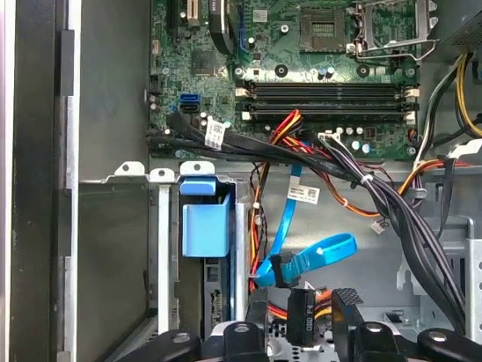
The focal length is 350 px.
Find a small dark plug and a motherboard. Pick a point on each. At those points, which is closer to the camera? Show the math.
Small dark plug: at (300, 314), depth ≈ 15.5 cm
Motherboard: at (290, 53), depth ≈ 32.0 cm
Comparison: 15.5 < 32.0
Answer: small dark plug
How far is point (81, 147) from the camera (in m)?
0.179
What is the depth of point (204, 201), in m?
0.182
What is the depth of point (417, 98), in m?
0.325
